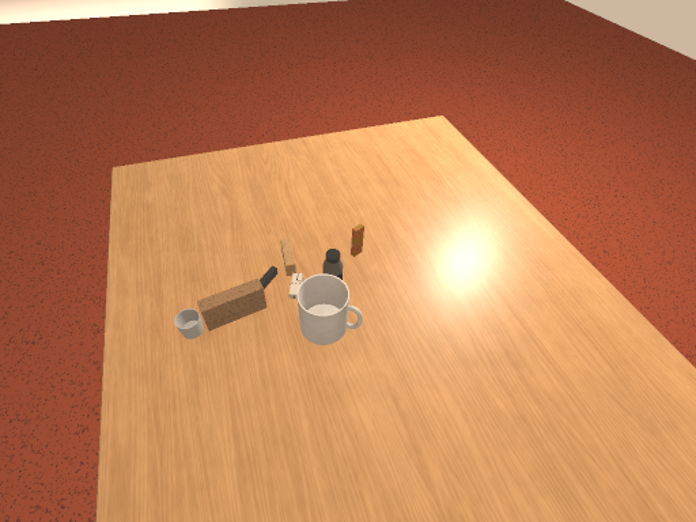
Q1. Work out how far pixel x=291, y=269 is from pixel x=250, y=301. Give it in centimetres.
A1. 13.0

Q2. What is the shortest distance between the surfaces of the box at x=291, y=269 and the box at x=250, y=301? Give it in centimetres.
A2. 7.8

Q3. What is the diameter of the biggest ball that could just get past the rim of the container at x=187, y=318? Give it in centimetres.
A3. 4.5

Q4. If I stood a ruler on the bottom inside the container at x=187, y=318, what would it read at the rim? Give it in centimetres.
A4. 3.8

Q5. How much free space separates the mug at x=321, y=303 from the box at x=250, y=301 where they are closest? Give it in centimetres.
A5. 8.0

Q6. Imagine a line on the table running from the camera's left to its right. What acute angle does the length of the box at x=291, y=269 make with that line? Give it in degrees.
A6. 76

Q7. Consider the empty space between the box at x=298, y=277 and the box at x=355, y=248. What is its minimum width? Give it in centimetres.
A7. 13.4

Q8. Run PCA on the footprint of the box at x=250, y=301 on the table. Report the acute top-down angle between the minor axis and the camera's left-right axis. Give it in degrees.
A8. 58

